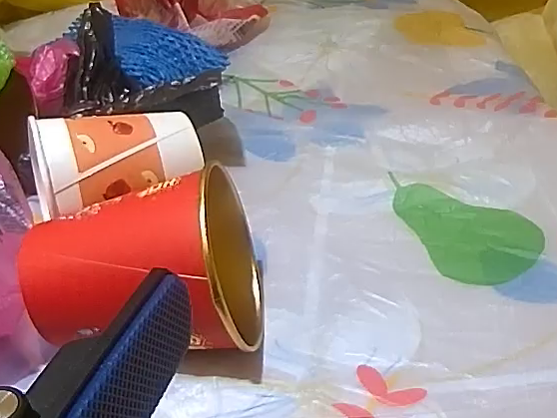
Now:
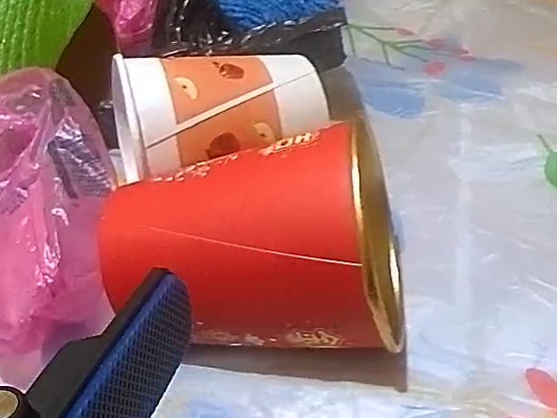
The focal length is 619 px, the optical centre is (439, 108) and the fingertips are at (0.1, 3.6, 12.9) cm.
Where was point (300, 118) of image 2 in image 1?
[179, 165]
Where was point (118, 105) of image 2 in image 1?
[33, 158]
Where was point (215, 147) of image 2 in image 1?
[109, 191]
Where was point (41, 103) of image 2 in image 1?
out of view
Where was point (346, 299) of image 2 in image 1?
[203, 310]
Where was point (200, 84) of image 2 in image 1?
[97, 140]
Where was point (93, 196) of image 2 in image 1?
[14, 232]
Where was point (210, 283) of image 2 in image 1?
[103, 298]
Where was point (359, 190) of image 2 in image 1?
[207, 224]
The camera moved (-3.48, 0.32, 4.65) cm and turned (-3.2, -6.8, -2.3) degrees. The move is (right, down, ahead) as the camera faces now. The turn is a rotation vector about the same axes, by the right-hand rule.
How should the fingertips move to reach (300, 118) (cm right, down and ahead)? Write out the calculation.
Same point in image 1: (179, 165)
Lens distortion: too large to triangulate
Estimated depth ≈ 23.8 cm
Right of the camera = (x - centre x) × depth / focal length = (300 - 439) × 23.8 / 619 = -5.3 cm
Down from the camera = (y - centre y) × depth / focal length = (118 - 108) × 23.8 / 619 = 0.4 cm
From the fingertips = (right, down, depth) - fingertips = (-5.3, 0.4, 23.8) - (0.1, 3.6, 12.9) = (-5.4, -3.2, 10.9) cm
Between the fingers? no
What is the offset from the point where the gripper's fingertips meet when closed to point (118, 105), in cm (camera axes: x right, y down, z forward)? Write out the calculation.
Same point in image 1: (33, 158)
Lens distortion: too large to triangulate
Estimated depth ≈ 21.9 cm
Right of the camera ≈ -12.6 cm
Down from the camera ≈ -0.1 cm
From the fingertips = (right, down, depth) - fingertips = (-12.6, -0.1, 21.9) - (0.1, 3.6, 12.9) = (-12.7, -3.7, 9.0) cm
Between the fingers? no
